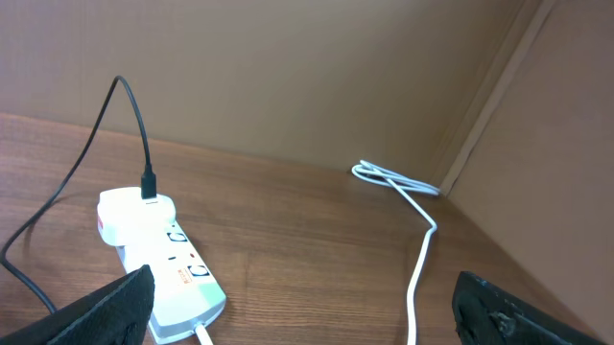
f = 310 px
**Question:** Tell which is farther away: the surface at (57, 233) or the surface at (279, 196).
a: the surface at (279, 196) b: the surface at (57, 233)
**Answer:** a

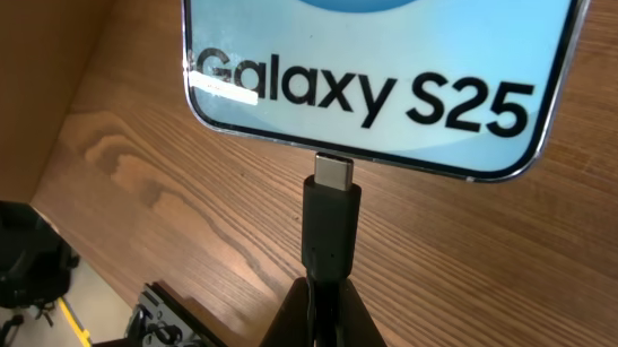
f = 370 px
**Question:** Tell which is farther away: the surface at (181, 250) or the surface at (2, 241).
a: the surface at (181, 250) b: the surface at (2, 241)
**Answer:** b

